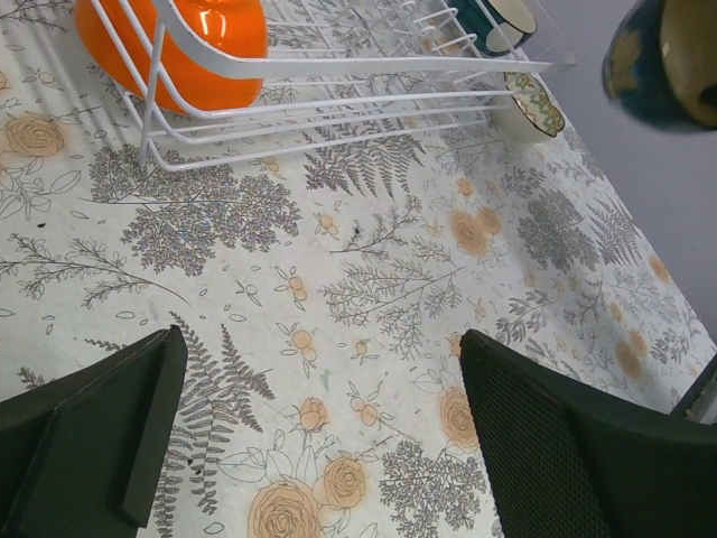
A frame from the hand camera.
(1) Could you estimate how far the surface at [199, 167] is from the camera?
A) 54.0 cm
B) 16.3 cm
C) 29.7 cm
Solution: C) 29.7 cm
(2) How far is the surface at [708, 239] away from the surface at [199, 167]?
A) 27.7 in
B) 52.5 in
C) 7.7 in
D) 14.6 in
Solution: A) 27.7 in
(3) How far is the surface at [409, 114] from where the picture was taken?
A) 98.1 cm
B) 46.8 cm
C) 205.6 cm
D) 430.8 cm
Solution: B) 46.8 cm
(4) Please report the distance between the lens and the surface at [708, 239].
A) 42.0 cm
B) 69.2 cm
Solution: B) 69.2 cm
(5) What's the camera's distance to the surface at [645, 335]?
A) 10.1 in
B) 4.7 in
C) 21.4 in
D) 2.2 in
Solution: C) 21.4 in
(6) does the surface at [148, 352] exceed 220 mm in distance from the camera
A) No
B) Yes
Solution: A) No
